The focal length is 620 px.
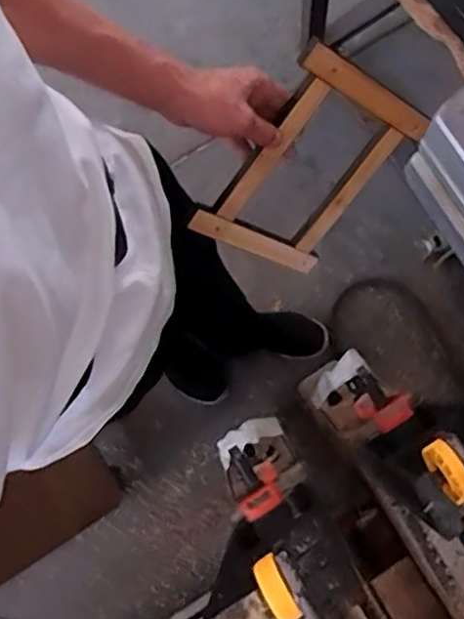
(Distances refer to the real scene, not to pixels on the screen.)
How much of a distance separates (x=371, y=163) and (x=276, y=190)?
96.1 cm

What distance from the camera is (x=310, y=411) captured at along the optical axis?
1452 mm

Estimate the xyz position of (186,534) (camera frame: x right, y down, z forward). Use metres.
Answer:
(-0.100, 0.515, 1.492)

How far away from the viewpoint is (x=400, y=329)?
1512 mm

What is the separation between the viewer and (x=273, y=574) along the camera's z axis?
472 millimetres

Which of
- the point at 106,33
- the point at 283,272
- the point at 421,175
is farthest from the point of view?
the point at 283,272

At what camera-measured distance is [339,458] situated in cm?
138.8

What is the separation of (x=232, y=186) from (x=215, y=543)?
1.047 m

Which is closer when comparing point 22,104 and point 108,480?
point 22,104

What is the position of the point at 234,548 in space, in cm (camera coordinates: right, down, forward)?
(0.7, 31.7, 86.2)

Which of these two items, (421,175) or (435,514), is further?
(435,514)

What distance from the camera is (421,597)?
137.6 centimetres

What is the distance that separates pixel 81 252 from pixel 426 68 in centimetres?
151.2

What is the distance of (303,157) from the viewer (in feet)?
5.247

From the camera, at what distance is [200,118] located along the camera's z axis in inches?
22.71

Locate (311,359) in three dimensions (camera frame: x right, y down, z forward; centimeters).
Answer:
(19.3, 11.9, 149.6)

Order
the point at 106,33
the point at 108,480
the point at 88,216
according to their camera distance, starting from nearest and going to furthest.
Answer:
1. the point at 88,216
2. the point at 106,33
3. the point at 108,480

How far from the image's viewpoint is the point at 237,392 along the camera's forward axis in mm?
1488

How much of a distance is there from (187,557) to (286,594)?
1084 mm

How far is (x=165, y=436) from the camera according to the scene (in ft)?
4.911

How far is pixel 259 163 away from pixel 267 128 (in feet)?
0.158

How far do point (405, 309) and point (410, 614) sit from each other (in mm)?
677

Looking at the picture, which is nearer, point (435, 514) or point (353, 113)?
point (435, 514)
